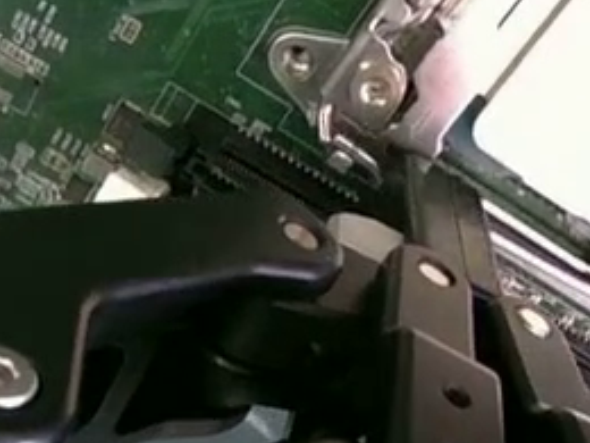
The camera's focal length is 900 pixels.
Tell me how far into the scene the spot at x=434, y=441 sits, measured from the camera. about 8.1 centimetres
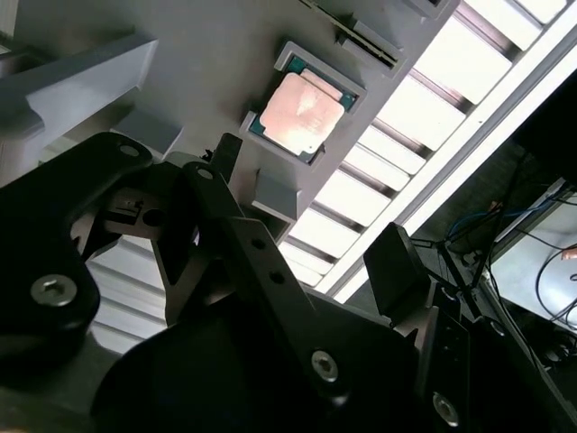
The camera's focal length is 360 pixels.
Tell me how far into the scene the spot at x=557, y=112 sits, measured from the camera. about 101.9 centimetres
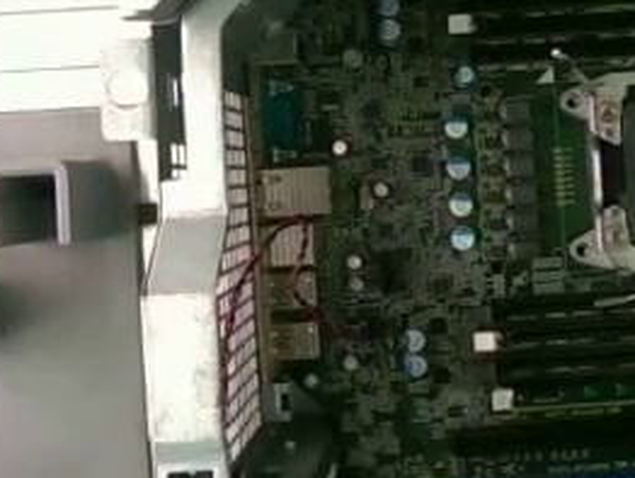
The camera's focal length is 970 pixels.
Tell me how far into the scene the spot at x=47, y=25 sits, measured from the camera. about 39.4 centimetres
